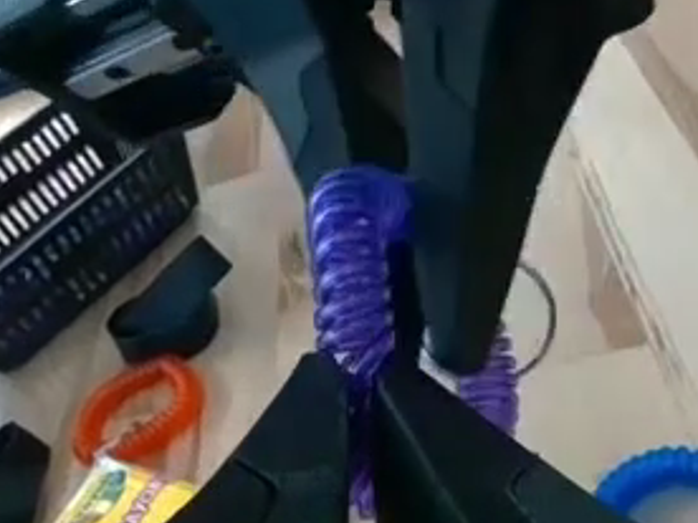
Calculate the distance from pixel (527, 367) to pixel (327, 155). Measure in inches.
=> 7.0
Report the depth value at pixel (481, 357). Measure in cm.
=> 12.4
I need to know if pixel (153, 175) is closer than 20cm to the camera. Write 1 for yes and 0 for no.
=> 0
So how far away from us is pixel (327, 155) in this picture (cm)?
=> 13.1
